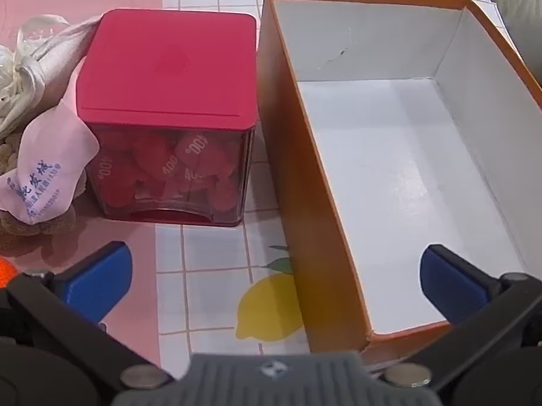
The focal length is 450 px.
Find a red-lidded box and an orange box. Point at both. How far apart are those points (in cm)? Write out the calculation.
Red-lidded box: pixel (166, 92), depth ≈ 27.2 cm
Orange box: pixel (409, 127), depth ≈ 44.0 cm
Offset across the image ≈ 20.2 cm
Depth offset = 44.0 - 27.2 = 16.8 cm
Total distance = sqrt(offset across the image^2 + depth offset^2) = sqrt(20.2^2 + 16.8^2) = 26.3 cm
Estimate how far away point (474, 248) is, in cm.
35.9
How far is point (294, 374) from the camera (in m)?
0.053
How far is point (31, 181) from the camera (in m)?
0.238
